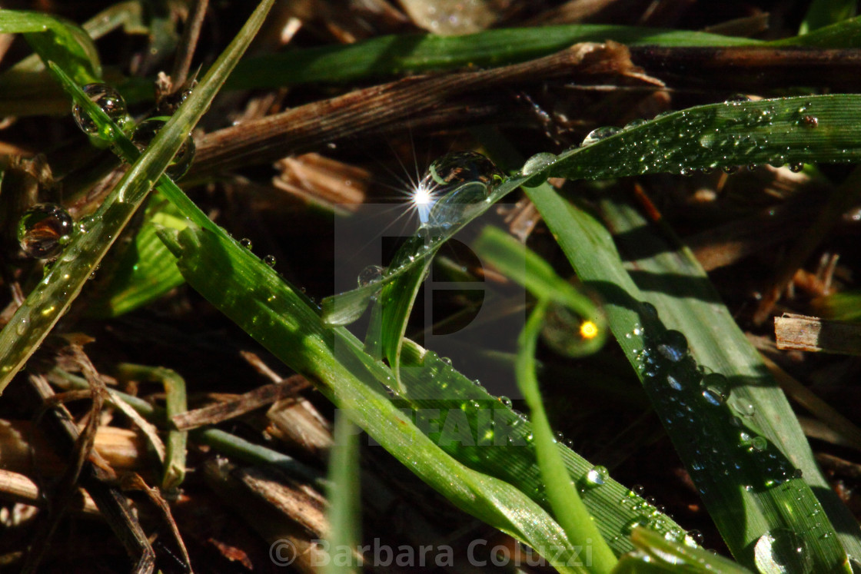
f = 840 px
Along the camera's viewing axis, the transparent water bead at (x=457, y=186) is 4.3cm out.
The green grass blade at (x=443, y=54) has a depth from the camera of 5.4cm.
